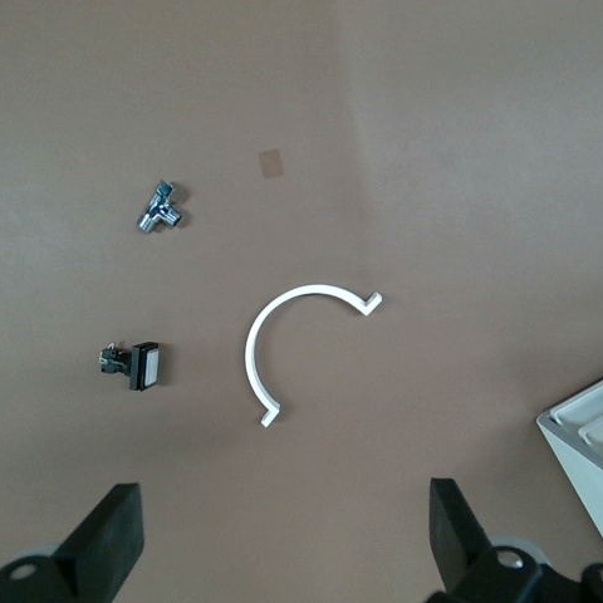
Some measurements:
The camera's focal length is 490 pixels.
Along the direction of approach, how far does the white curved clip lie ahead of the tips (mm)? Roughly is fine. Just the number. Answer: 397
Report the horizontal and vertical correction that brings the gripper in line with the white curved clip. Report lengths in mm. Roughly is fine. Answer: 0 right and 48 up
